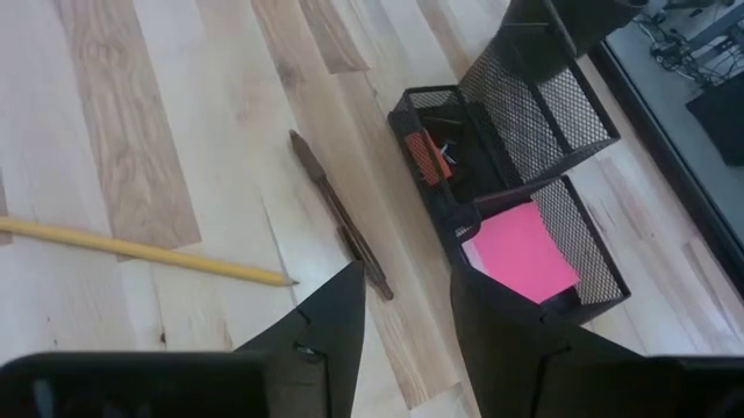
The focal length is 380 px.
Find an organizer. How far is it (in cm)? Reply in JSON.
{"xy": [494, 132], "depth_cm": 29.8}
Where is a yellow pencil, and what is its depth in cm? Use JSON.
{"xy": [63, 236], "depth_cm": 20.9}
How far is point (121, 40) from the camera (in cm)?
26.8
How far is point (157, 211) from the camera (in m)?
0.234
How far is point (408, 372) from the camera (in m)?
0.251
